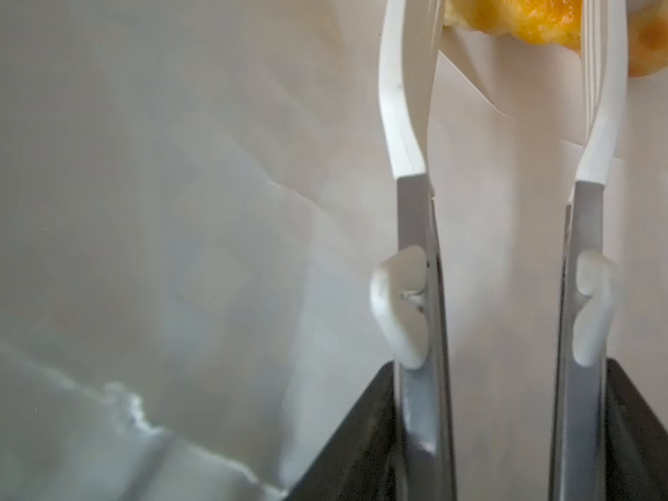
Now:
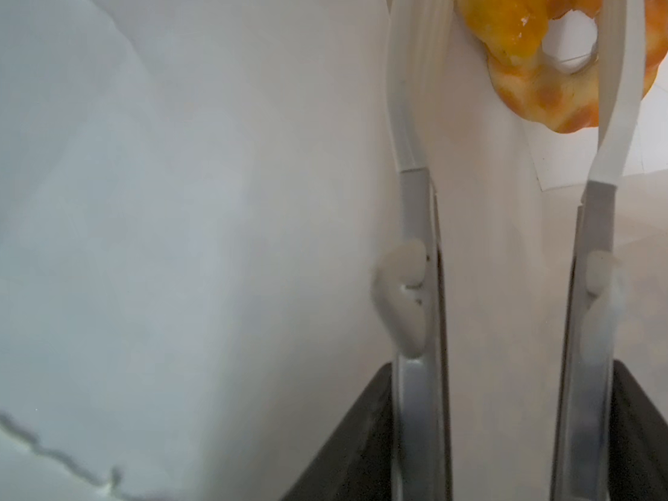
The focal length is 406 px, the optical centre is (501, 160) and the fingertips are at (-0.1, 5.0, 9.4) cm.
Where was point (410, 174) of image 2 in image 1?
[406, 181]
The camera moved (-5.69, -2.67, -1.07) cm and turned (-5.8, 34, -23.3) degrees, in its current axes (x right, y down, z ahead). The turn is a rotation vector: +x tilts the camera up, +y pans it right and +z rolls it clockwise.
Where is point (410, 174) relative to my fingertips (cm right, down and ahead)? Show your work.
Match in image 1: (406, 181)
Lens distortion: small
Corrected for the turn = (406, 181) rotated by (5.8, -34, 23.3) degrees = (80, 19)
Shift in x = 80 − 410 = -330 px
Pixels from centre = 80 − 501 = -421 px
Depth = (focal length × move right − pixels from centre × move ahead) ÷ shift = (406 × (-5.69) − (-421) × (-1.07)) ÷ (-330) = (-2310.14 − 450.47) ÷ (-330) = -2760.61 ÷ (-330) = 8.4 cm
Right of the camera = (x − centre x) × depth ÷ focal length = (410 − 501) × 8.4 ÷ 406 = -1.9 cm
Down from the camera = (y − centre y) × depth ÷ focal length = (174 − 160) × 8.4 ÷ 406 = 0.3 cm
From the fingertips = (right, down, depth) − fingertips = (-1.9, 0.3, 8.4) − (-0.1, 5.0, 9.4) = (-1.8, -4.7, -1.0) cm
Is that point where the fingertips would close? no
